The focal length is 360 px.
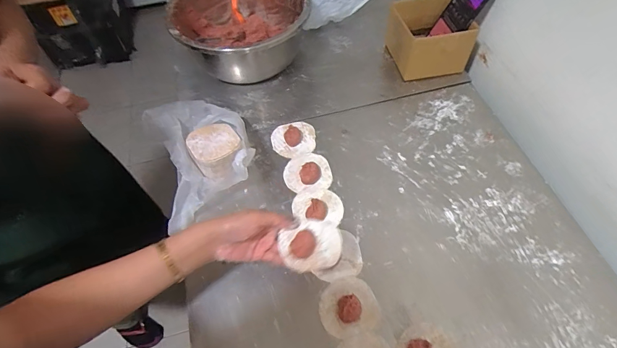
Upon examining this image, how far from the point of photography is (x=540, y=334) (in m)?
0.478

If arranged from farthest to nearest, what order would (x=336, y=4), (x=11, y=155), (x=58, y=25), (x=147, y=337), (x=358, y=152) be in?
(x=58, y=25), (x=147, y=337), (x=336, y=4), (x=358, y=152), (x=11, y=155)

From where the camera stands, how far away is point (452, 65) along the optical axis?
2.396 feet

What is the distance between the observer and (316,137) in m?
0.681

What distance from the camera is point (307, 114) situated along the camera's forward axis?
0.719 meters

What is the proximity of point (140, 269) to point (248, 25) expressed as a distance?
60.0 cm

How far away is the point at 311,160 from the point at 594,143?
0.528m

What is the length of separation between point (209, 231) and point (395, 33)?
577 millimetres

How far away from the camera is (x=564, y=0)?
63.3 centimetres

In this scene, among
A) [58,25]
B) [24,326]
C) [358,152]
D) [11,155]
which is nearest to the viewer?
[24,326]

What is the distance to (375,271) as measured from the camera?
21.05 inches

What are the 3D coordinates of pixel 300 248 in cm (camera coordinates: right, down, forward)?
(-1.0, 9.3, 44.6)

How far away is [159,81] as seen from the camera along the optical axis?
5.677 ft

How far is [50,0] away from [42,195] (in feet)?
5.579

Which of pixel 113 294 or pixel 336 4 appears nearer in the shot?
pixel 113 294

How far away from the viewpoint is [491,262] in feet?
1.750

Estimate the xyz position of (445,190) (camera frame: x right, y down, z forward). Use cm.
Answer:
(23.2, 2.8, 60.6)

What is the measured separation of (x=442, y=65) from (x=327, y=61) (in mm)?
244

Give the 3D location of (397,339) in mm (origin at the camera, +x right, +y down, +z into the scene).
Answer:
(120, 222, 480)

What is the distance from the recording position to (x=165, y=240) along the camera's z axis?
1.434 ft

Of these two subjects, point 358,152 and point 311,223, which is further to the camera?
point 358,152

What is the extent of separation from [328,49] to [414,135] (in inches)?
12.07

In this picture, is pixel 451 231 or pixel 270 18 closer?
pixel 451 231
